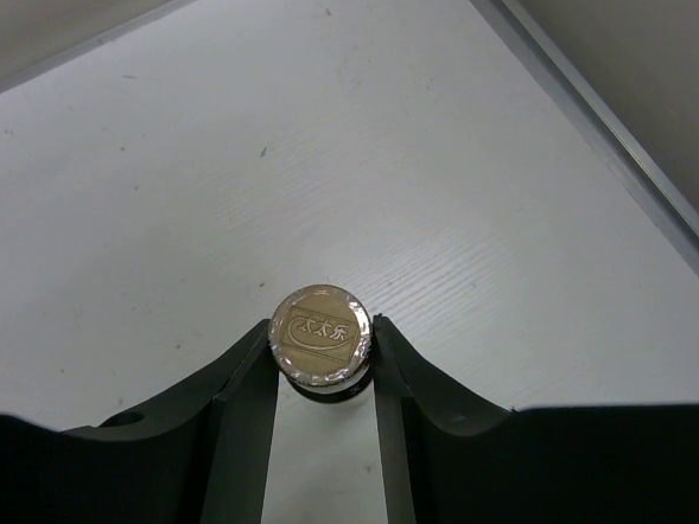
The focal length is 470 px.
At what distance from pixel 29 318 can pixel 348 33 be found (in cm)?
28.5

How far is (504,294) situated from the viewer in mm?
281

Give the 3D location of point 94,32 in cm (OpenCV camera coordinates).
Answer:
(-18.9, -17.0, 34.1)

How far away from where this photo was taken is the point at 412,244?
0.290 metres

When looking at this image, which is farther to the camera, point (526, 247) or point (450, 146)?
point (450, 146)

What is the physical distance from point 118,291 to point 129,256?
0.023 metres

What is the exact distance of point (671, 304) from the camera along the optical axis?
0.278 m

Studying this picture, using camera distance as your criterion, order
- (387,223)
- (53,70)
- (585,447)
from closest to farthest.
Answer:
(585,447)
(387,223)
(53,70)

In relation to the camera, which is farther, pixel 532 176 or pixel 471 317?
pixel 532 176

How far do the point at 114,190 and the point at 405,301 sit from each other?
202 mm

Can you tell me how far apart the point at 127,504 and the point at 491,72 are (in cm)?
34.1

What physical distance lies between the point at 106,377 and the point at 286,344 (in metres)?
0.199

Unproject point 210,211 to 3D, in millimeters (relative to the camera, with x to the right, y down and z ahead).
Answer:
(-89, -32, 298)

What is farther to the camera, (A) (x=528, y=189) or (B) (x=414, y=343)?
(A) (x=528, y=189)

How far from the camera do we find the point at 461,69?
0.328 metres

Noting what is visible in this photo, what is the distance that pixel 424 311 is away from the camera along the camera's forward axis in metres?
0.278

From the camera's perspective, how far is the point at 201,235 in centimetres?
29.4

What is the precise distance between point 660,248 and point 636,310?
4.4 cm

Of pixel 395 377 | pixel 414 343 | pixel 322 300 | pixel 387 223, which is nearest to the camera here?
pixel 395 377

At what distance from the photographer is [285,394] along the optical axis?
26.5 cm

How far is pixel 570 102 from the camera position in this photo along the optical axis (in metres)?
0.321

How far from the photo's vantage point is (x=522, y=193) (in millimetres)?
300

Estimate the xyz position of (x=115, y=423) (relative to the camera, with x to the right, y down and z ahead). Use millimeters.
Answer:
(-36, 25, 70)
